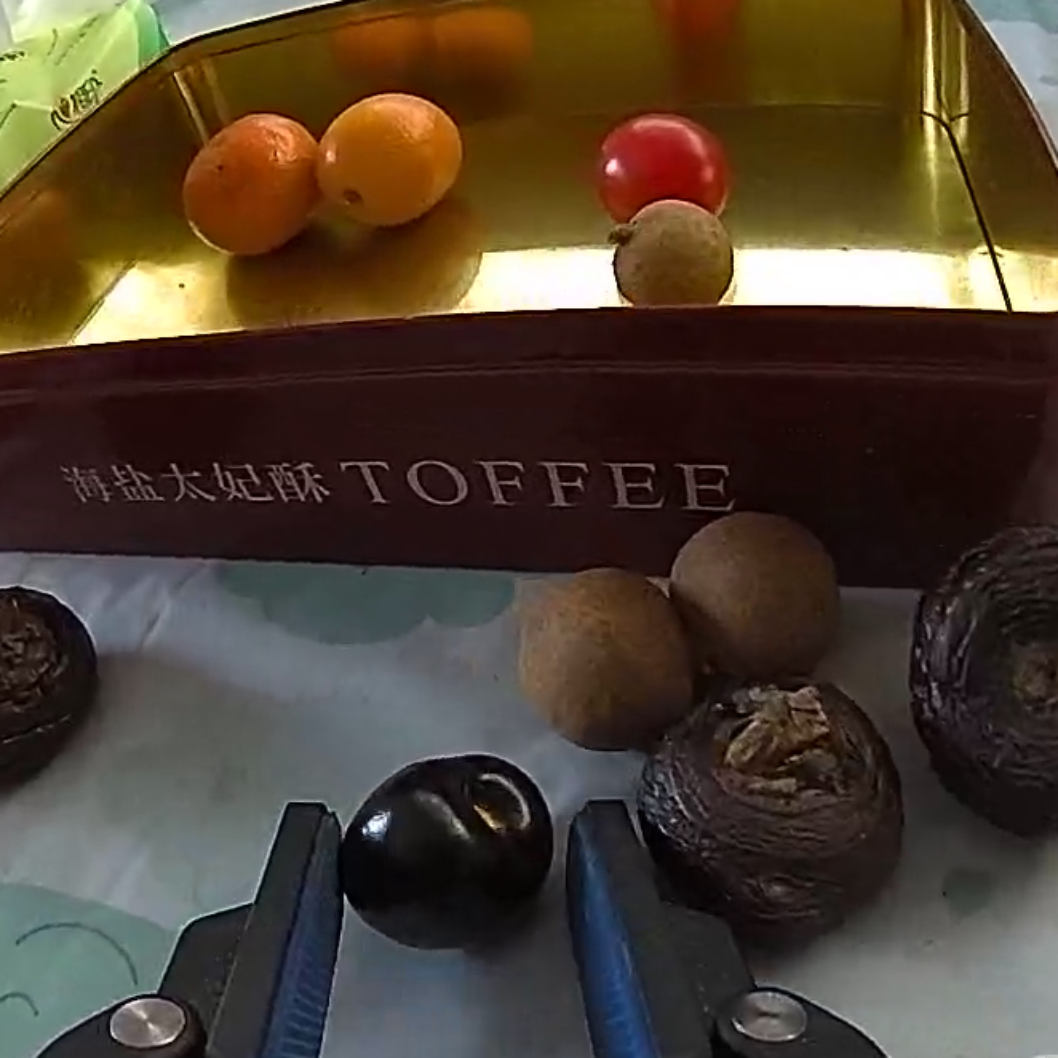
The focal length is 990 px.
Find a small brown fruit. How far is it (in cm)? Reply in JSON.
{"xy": [603, 648], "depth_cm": 12.8}
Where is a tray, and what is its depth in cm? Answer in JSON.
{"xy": [443, 389], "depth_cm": 13.8}
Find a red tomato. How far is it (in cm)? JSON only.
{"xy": [657, 159], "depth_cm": 20.0}
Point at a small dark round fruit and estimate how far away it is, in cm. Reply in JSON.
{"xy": [1038, 648], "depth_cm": 10.6}
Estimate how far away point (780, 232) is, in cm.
21.1
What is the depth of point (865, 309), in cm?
11.1
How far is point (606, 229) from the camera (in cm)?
22.8
